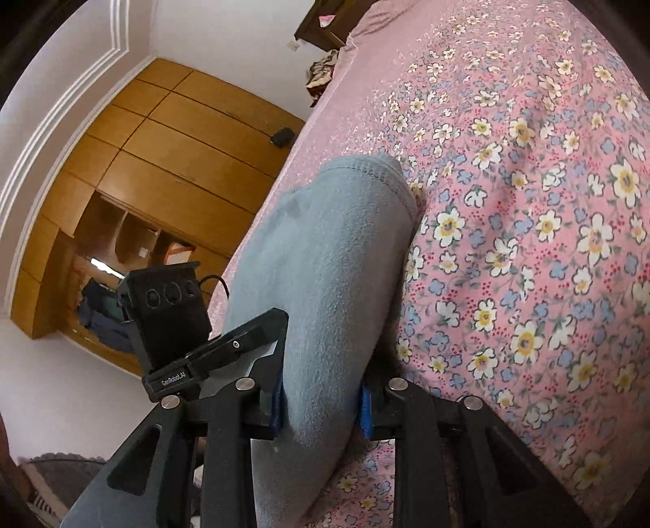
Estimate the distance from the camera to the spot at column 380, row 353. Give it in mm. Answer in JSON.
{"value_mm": 106}

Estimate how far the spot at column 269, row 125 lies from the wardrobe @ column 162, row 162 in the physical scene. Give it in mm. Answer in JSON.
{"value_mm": 1131}

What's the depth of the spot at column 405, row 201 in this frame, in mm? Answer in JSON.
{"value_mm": 98}

